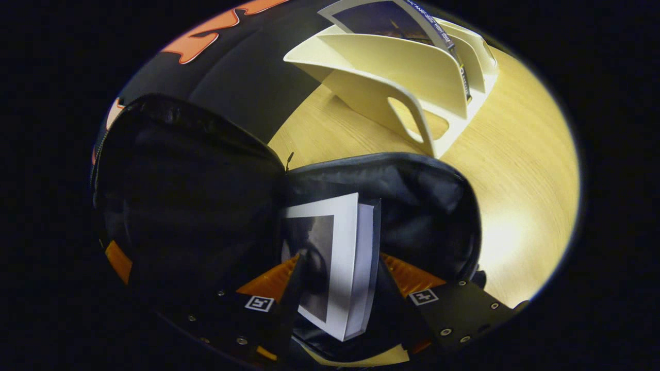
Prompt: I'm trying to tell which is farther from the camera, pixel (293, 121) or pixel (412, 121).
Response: pixel (293, 121)

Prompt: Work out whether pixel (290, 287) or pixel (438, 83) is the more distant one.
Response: pixel (438, 83)

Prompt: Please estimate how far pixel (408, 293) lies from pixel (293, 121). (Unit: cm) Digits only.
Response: 56.2

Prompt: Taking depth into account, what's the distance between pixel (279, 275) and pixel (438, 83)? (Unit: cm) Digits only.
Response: 38.1

